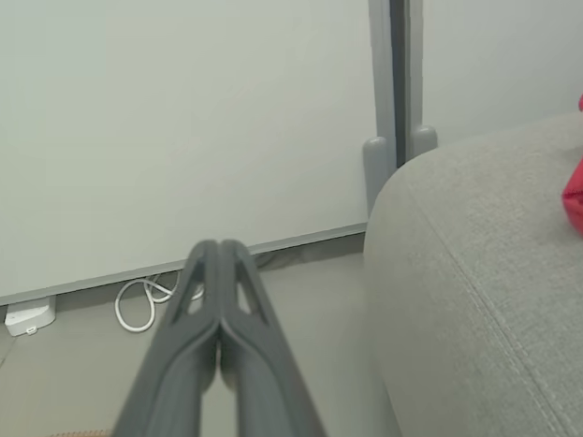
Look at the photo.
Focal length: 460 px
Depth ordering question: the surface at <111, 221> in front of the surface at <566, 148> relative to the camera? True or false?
false
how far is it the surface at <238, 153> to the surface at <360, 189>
About 9 inches, straight-line.
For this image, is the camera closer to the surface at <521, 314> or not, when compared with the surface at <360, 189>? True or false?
true
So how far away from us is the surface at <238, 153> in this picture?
Close to 30 inches.
